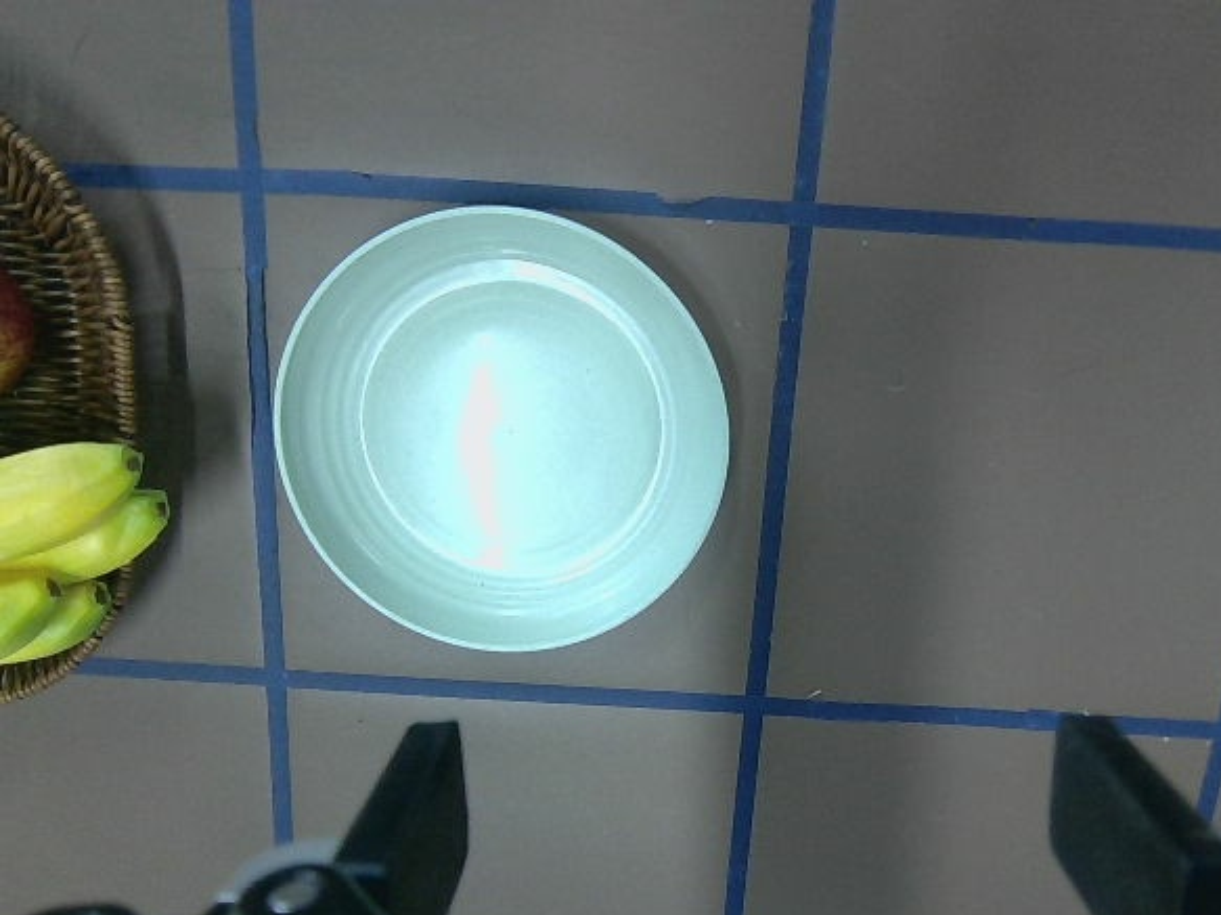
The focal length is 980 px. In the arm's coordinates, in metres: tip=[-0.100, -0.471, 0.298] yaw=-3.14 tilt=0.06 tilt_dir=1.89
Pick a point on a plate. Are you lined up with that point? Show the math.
Plate: at (505, 440)
Spot straight below the gripper: (715, 424)
Error right in the picture ≈ -0.095 m
Error up in the picture ≈ -0.009 m
Picture right, in the arm's axes = (cos(yaw), sin(yaw)) = (cos(-3.14), sin(-3.14)) = (-1.000, -0.002)
Picture up, in the arm's axes = (-sin(yaw), cos(yaw)) = (0.002, -1.000)
Move = error right · picture right + error up · picture up = -0.095 · (-1.000, -0.002) + (-0.009) · (0.002, -1.000) = (0.095, 0.009) m
New position = tip + move = (-0.100, -0.471) + (0.095, 0.009) = (-0.005, -0.462) m
Length of the move = √(0.095² + 0.009²) = 0.095 m
Lined up (within 0.02 m)? 0.095 ≥ 0.02, so no
